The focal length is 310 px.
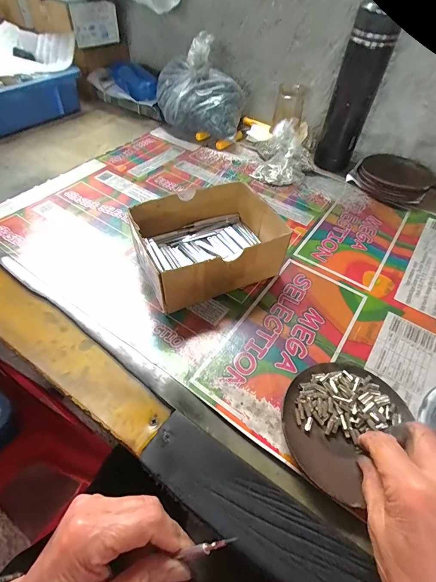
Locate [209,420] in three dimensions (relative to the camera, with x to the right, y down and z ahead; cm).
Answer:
(-0.8, 11.7, 27.7)

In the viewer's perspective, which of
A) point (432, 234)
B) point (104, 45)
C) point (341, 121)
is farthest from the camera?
point (104, 45)

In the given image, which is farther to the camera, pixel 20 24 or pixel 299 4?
pixel 20 24

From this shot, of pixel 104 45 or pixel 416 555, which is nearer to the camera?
pixel 416 555

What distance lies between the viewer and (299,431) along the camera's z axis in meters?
0.265

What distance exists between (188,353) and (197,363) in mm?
14

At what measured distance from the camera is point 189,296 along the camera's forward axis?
340 mm

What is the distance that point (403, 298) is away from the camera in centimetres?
38.2

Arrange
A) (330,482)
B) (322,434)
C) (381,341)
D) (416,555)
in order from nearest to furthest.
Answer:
(416,555)
(330,482)
(322,434)
(381,341)

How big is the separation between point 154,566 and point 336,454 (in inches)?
6.30

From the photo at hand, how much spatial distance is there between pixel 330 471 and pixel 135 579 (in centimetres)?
15.8

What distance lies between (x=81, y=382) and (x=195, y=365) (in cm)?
10.9

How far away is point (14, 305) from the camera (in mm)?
343

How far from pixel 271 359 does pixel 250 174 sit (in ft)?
1.164

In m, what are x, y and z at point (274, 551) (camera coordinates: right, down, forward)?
(0.041, 0.186, 0.218)

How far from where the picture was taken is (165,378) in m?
0.295

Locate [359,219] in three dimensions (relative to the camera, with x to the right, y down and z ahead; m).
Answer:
(0.222, -0.111, 0.480)

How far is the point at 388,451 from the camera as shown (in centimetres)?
20.8

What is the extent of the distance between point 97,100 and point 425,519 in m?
0.829

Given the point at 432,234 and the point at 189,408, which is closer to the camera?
the point at 189,408

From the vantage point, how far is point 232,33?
1.903 feet

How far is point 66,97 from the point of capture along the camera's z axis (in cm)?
62.7

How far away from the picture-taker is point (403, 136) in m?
0.533
